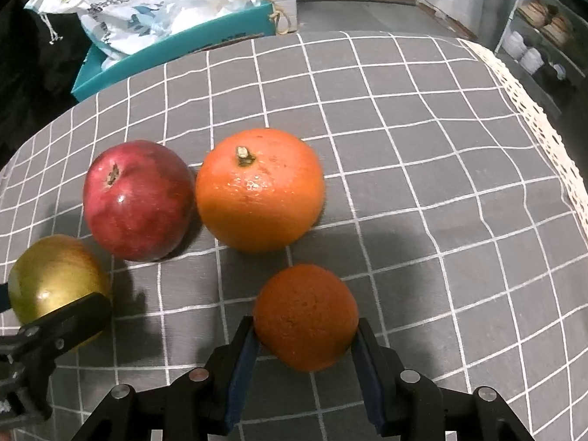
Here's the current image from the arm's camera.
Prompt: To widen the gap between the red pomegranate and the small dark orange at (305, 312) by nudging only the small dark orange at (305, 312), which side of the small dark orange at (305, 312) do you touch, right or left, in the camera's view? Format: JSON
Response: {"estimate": "left"}

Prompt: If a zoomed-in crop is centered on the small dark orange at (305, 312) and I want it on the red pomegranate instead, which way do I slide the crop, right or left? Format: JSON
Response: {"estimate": "left"}

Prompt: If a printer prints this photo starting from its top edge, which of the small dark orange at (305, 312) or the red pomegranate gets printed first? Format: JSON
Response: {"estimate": "the red pomegranate"}

